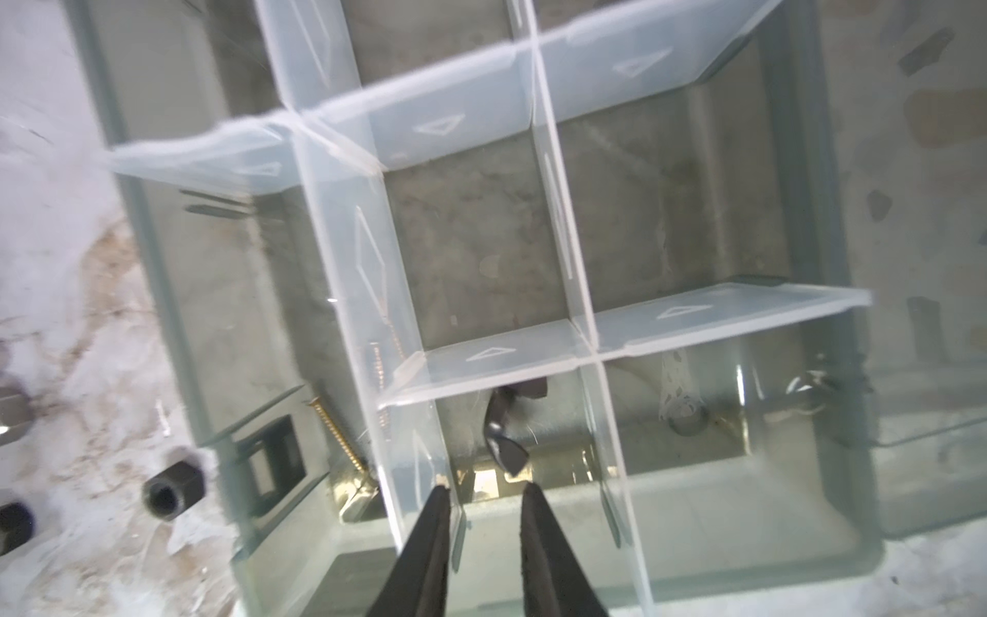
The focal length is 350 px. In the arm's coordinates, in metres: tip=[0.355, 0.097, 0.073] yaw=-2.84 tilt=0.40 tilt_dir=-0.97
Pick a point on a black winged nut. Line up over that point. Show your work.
Black winged nut: pixel (494, 422)
Spot straight below the gripper: (499, 424)
Offset right in the image ≈ -0.002 m
Offset up in the image ≈ 0.001 m
Image right, in the arm's axes = (cos(yaw), sin(yaw)) = (cos(-2.84), sin(-2.84)) = (-0.955, -0.297)
Image up, in the arm's axes = (-sin(yaw), cos(yaw)) = (0.297, -0.955)
Move = offset right × image right + offset up × image up = -0.002 × (-0.955, -0.297) + 0.001 × (0.297, -0.955) = (0.002, 0.000) m
Goal = tip + move = (0.355, 0.097) + (0.002, 0.000) = (0.357, 0.097) m
Length of the move = √(0.002² + 0.000²) = 0.002 m
Already lined up (within 0.02 m)? 0.002 < 0.02, so yes
